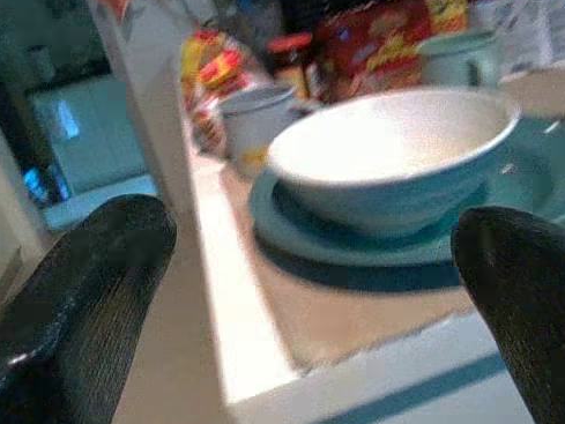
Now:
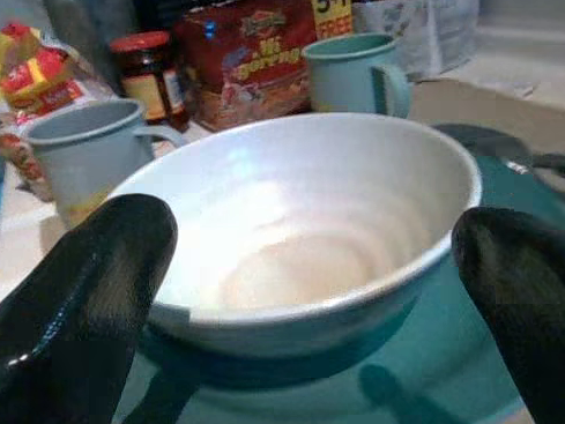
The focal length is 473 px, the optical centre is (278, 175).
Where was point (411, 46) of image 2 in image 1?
[522, 39]
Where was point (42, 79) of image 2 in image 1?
[224, 71]
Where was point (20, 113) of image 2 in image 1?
[208, 97]
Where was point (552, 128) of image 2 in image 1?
out of view
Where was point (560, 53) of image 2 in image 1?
out of view
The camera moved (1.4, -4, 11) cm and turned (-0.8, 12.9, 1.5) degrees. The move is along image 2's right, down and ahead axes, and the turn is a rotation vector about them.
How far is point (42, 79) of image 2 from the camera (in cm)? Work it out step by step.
Same point in image 1: (224, 71)
Lens distortion: small
Without the rotation = (224, 71) rotated by (0.8, -12.9, -1.5) degrees = (108, 61)
Parallax in x = 108 − 42 = 66 px
Pixels from centre = 108 − 278 = -170 px
Depth = (focal length × move right − pixels from centre × move ahead) / parallax = (473 × 1.4 − (-170) × 11) / 66 = (662.2 − (-1870)) / 66 = 2532.2 / 66 = 38.4 cm
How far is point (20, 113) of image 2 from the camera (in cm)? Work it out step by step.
Same point in image 1: (208, 97)
Lens distortion: small
Without the rotation = (208, 97) rotated by (0.8, -12.9, -1.5) degrees = (91, 89)
Parallax in x = 91 − 20 = 71 px
Pixels from centre = 91 − 278 = -187 px
Depth = (focal length × move right − pixels from centre × move ahead) / parallax = (473 × 1.4 − (-187) × 11) / 71 = (662.2 − (-2057)) / 71 = 2719.2 / 71 = 38.3 cm
